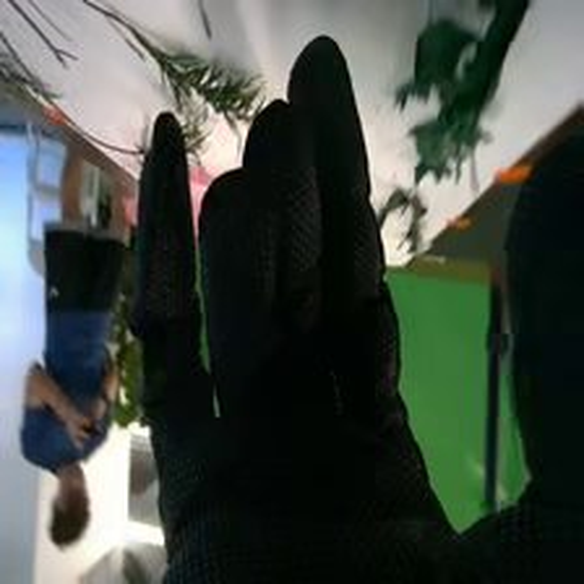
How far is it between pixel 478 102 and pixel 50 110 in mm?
265

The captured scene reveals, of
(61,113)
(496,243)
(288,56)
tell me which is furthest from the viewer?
(496,243)

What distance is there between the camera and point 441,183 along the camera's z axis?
21.3 cm

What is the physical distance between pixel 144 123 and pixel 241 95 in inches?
3.29

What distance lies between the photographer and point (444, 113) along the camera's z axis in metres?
0.15

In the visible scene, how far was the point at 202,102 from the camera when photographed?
0.577 ft

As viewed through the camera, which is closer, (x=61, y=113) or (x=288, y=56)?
(x=288, y=56)

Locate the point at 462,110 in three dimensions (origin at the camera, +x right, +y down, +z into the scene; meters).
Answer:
(0.085, -0.051, 0.147)

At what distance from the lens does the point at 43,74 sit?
0.573ft

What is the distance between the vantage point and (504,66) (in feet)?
0.40

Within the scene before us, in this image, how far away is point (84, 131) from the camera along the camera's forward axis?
0.724 ft

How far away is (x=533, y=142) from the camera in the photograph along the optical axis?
0.519ft

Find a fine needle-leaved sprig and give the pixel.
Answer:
[209,82]

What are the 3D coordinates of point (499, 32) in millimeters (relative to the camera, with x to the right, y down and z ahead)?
(79, -56, 112)

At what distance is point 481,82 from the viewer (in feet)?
0.43

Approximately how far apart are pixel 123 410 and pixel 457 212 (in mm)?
3177

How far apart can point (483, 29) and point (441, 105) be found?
3.6 cm
